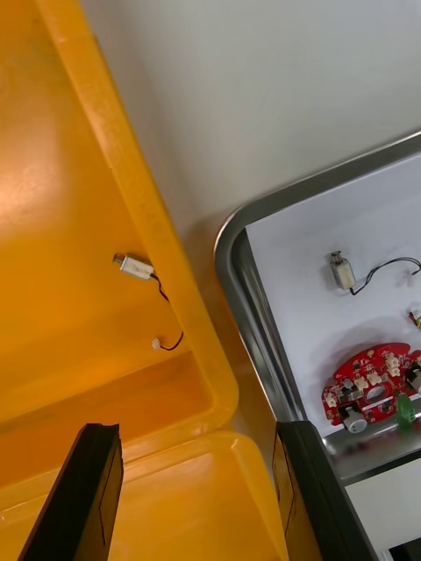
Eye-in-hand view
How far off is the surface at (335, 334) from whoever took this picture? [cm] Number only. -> 27.5
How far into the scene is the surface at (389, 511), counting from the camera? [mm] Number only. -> 352
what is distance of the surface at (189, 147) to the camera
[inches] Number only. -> 8.7
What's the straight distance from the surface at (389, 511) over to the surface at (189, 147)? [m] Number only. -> 0.406
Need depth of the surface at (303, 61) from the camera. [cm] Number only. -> 21.3
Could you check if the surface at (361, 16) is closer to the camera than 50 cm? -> Yep
